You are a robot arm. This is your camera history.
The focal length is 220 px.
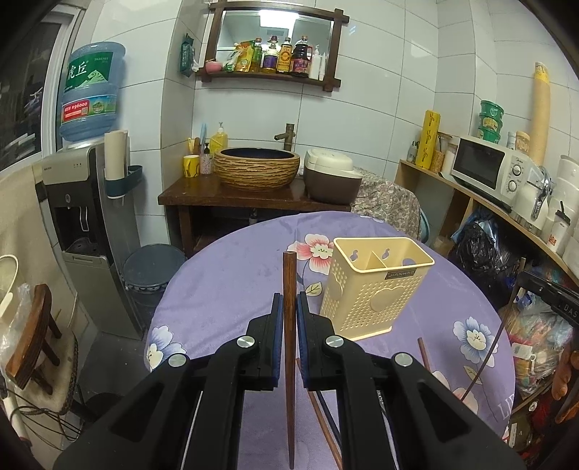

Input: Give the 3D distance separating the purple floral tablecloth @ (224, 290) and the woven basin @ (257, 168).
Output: 546mm
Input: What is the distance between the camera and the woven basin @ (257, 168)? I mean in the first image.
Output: 794mm
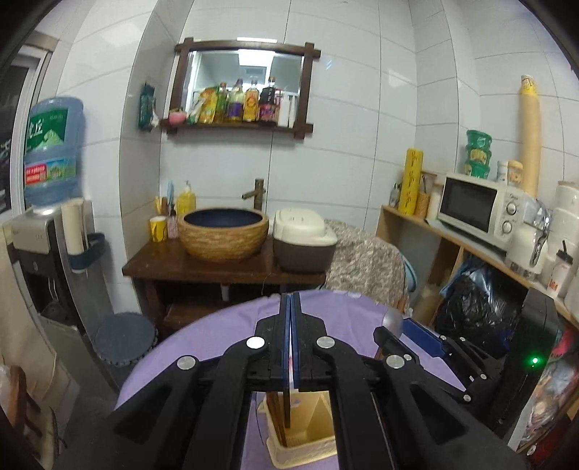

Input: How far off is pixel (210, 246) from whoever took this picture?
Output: 738mm
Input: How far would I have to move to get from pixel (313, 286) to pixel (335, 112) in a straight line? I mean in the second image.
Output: 909mm
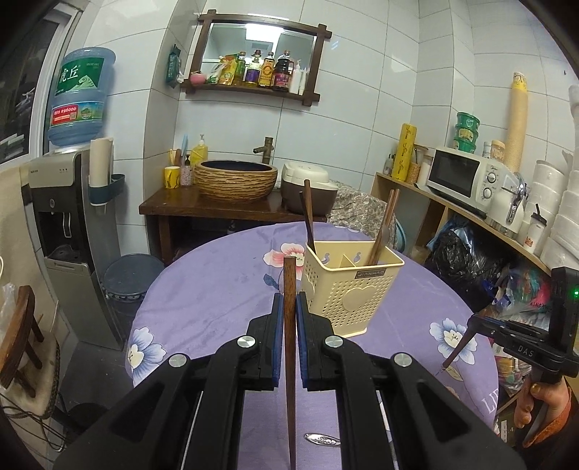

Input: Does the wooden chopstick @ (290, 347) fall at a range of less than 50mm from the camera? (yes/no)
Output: no
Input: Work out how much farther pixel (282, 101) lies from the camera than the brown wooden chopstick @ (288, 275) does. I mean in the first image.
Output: 907mm
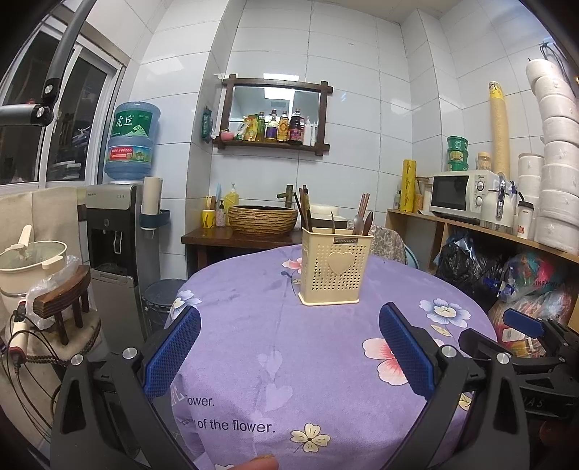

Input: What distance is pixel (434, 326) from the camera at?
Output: 362mm
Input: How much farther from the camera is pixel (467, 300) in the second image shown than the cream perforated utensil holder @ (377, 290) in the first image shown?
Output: 328mm
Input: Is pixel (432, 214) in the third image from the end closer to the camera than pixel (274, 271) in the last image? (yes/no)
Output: no
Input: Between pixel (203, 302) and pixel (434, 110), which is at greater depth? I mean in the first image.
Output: pixel (434, 110)
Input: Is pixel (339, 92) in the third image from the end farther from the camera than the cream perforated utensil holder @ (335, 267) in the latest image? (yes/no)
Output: yes
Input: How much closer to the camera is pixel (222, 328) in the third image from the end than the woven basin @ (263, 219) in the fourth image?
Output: 580mm
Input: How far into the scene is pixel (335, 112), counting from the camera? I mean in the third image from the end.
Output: 1031mm
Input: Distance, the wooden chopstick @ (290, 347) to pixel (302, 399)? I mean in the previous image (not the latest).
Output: 191mm
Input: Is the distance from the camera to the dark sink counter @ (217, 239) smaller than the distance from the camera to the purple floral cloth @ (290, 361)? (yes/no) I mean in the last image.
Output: no
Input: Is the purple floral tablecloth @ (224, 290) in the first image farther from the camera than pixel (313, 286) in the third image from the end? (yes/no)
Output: no
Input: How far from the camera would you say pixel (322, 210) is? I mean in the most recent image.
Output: 1016mm
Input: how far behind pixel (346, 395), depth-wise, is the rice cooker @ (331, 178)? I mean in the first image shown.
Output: 731mm
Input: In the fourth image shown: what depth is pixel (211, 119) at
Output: 1099mm
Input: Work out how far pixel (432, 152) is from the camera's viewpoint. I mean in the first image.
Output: 1019mm
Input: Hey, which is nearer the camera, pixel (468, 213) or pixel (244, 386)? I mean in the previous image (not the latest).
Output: pixel (244, 386)
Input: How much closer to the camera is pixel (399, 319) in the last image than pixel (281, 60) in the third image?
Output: 778mm
